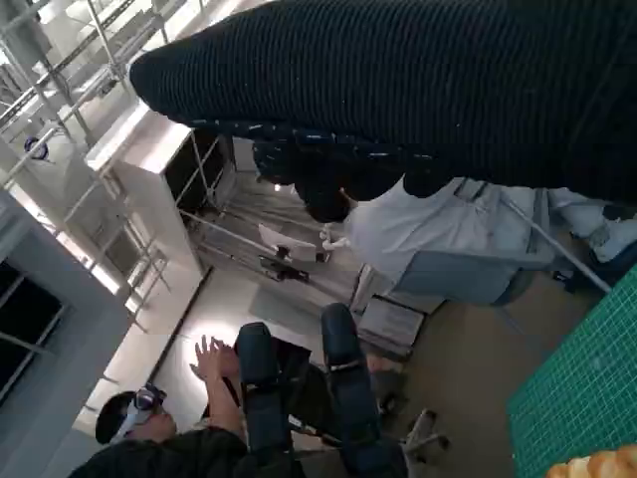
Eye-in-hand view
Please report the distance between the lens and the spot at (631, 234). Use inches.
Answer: Around 51.0 in
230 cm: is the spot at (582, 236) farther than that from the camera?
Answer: No
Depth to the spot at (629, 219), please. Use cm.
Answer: Around 133.0 cm
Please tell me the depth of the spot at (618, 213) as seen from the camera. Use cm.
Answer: Around 132.1 cm
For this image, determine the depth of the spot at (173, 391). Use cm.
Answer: Around 409.7 cm
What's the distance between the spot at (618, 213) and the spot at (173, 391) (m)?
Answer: Around 4.075 m
